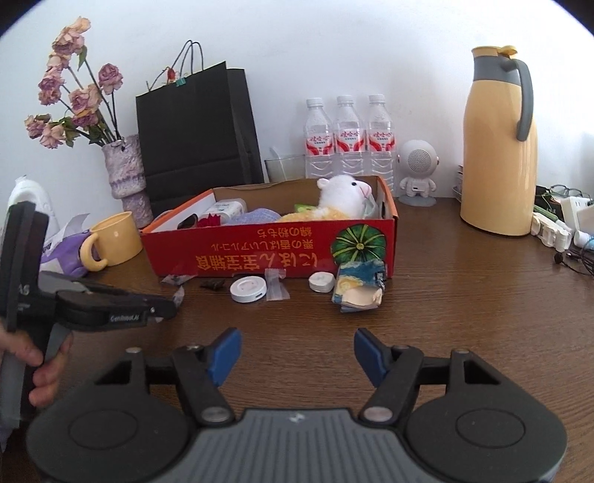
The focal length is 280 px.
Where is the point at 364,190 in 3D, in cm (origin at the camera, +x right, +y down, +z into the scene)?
(8.1, -9.6, 32.6)

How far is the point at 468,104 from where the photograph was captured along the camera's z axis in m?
0.335

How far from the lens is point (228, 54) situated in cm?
48.1

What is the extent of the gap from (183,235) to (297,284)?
153 millimetres

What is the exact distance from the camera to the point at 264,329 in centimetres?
25.1

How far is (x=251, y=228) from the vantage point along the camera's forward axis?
0.977 feet

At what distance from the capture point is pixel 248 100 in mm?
520

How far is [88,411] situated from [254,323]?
217mm

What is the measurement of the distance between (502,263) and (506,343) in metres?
0.153

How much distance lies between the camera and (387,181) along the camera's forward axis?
52.2cm

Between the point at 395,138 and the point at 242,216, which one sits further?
the point at 395,138

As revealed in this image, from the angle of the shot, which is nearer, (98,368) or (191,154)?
(98,368)

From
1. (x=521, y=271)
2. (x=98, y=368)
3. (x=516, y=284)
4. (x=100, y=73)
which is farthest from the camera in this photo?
(x=100, y=73)

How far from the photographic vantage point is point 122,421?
0.046m

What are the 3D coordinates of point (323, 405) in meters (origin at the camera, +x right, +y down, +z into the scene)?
(0.017, 0.094, 0.173)

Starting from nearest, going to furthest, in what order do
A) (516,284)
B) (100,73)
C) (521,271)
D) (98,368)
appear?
(98,368)
(516,284)
(521,271)
(100,73)

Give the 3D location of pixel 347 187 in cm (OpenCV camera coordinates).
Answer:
(6.0, -9.9, 32.5)

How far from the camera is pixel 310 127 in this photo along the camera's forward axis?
50.4 cm

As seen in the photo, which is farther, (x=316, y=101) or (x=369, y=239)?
(x=316, y=101)

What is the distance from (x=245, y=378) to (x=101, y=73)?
0.659m

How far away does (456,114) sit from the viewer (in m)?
0.463

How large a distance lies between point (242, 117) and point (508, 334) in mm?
562

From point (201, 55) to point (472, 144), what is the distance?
588 mm
